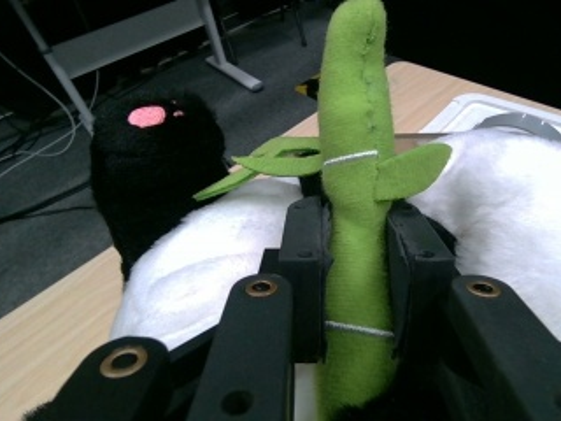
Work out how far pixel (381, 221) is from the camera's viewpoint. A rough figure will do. 9 cm
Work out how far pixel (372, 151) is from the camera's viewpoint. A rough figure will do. 9 cm
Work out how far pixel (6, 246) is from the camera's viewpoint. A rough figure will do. 149 cm
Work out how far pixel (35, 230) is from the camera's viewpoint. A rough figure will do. 152 cm
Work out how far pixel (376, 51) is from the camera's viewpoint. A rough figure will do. 9 cm
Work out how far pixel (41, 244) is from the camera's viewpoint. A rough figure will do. 146 cm
